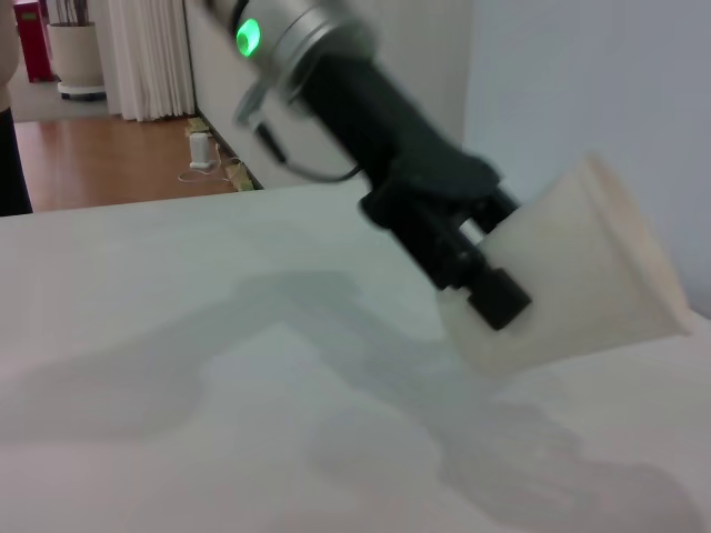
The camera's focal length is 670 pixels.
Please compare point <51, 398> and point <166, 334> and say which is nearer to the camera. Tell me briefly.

Of point <51, 398> and point <166, 334>, the one in front from the camera's view is point <51, 398>.

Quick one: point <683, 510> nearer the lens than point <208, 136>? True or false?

true

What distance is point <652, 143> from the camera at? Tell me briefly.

Point <652, 143> is at a depth of 21 inches.

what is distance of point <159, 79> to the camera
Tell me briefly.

Point <159, 79> lies at roughly 130 inches from the camera.

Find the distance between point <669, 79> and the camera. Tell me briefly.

The camera is separated from point <669, 79> by 20 inches.

